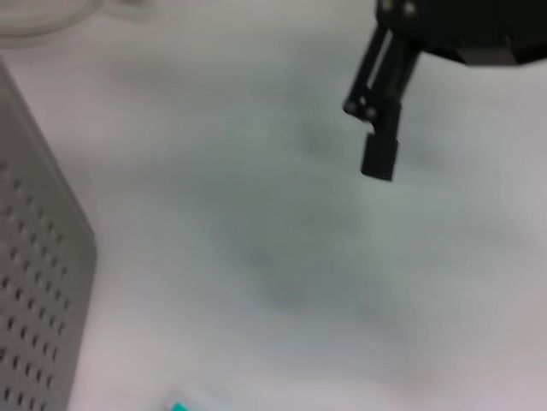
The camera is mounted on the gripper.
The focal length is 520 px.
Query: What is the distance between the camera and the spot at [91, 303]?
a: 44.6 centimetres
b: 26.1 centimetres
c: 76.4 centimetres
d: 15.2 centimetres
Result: b: 26.1 centimetres
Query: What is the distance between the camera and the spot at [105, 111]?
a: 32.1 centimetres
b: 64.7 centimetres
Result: a: 32.1 centimetres
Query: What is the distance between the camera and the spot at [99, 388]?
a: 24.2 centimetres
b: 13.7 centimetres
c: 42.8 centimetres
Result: a: 24.2 centimetres
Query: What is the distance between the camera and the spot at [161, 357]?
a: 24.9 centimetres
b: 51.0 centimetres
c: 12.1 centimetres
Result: a: 24.9 centimetres
